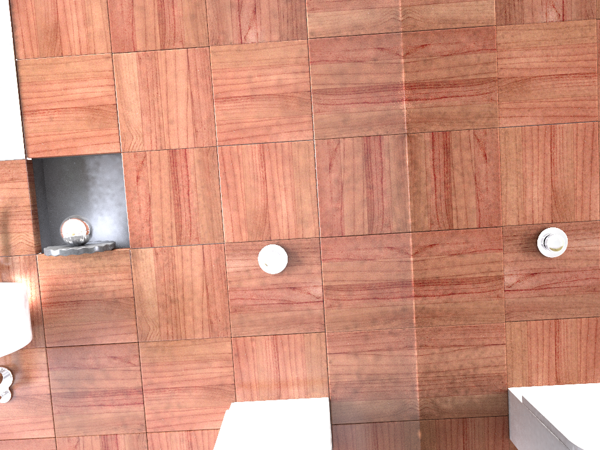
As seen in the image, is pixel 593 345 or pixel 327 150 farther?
pixel 327 150

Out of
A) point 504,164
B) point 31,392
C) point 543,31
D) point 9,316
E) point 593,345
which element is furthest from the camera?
point 31,392

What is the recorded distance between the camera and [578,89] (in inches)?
23.7

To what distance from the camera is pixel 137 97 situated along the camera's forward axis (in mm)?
1683

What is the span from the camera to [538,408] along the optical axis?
0.77 m

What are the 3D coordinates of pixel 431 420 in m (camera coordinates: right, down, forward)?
(0.39, 0.58, 1.55)

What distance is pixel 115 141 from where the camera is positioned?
5.57 feet

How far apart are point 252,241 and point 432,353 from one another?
660 mm

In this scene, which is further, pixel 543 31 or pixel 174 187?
pixel 174 187

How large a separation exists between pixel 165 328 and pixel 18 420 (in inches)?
24.0

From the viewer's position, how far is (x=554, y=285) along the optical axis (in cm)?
69

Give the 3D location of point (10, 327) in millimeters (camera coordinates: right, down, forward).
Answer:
(-833, 295, 1498)

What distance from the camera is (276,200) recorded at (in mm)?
1697

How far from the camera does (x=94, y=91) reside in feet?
5.53

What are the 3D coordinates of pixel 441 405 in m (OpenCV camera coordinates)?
(0.38, 0.49, 1.40)

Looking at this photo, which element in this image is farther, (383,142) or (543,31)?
(383,142)

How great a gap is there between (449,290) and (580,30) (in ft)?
2.47

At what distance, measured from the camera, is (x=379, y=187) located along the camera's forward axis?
1680mm

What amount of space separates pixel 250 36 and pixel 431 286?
958 mm

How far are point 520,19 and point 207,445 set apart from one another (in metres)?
1.60

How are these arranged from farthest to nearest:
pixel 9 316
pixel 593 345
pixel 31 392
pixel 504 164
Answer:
1. pixel 31 392
2. pixel 9 316
3. pixel 504 164
4. pixel 593 345

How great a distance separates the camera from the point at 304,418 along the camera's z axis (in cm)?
155

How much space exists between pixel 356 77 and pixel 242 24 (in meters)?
0.40
